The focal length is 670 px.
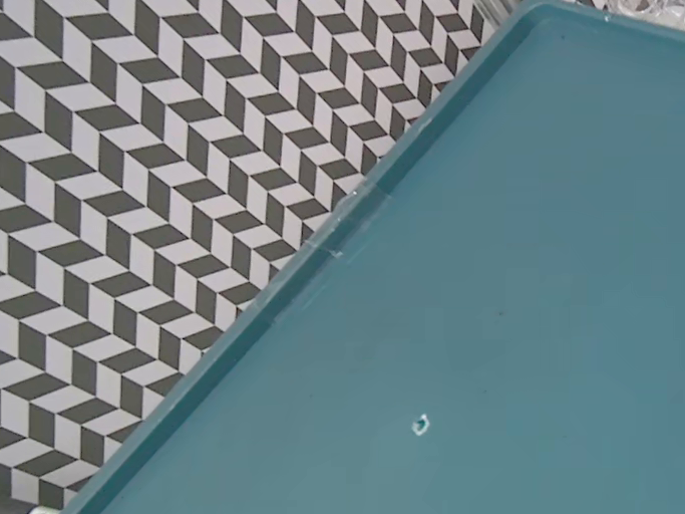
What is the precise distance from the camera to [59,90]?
69.0 centimetres

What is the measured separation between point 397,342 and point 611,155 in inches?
2.56

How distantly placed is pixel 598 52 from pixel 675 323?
0.092 meters

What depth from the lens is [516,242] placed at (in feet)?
0.508

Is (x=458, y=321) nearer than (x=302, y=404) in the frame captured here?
Yes

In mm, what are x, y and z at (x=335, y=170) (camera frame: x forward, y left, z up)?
(795, 0, 85)

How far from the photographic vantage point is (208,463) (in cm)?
19.6

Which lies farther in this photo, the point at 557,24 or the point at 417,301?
the point at 557,24

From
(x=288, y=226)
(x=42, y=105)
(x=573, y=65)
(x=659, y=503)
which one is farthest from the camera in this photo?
(x=288, y=226)

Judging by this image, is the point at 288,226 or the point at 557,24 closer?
the point at 557,24

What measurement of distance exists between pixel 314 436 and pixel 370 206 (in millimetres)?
68

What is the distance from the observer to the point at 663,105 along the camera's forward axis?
0.472ft

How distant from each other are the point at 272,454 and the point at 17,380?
60.3 cm

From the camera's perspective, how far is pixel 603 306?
122mm

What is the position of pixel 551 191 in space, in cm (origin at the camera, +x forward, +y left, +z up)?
(15.6, -4.8, 1.5)

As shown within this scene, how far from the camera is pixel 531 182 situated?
0.537ft

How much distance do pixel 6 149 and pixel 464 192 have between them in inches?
22.75

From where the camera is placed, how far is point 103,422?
756mm

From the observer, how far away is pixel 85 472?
0.759 meters

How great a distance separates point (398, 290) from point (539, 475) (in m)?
0.075

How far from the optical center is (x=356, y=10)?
2.539 ft

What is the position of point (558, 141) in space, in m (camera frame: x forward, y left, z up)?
(0.165, -0.053, 0.028)

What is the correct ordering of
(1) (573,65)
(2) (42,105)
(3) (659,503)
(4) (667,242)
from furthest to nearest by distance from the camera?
(2) (42,105) > (1) (573,65) > (4) (667,242) > (3) (659,503)
